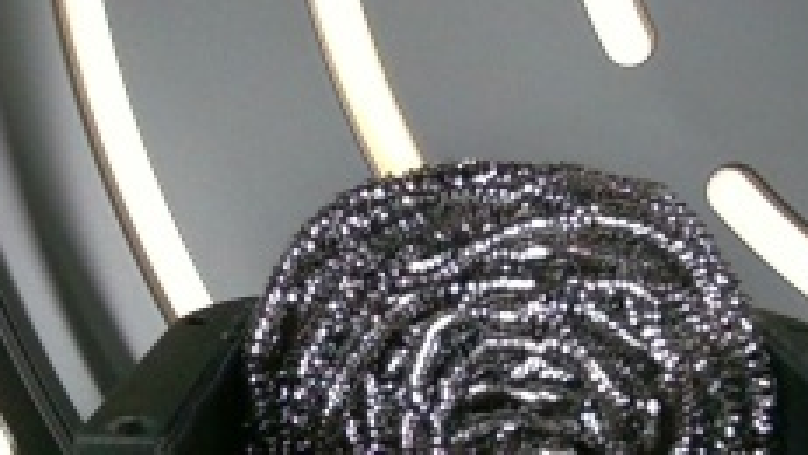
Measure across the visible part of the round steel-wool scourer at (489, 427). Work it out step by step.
Real size ≈ 4.9 cm
Endpoints: (257, 427), (771, 427)
Size in the image = 771 - 257 = 514 px
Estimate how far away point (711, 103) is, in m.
0.119
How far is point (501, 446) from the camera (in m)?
0.065
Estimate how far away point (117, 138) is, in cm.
12.5
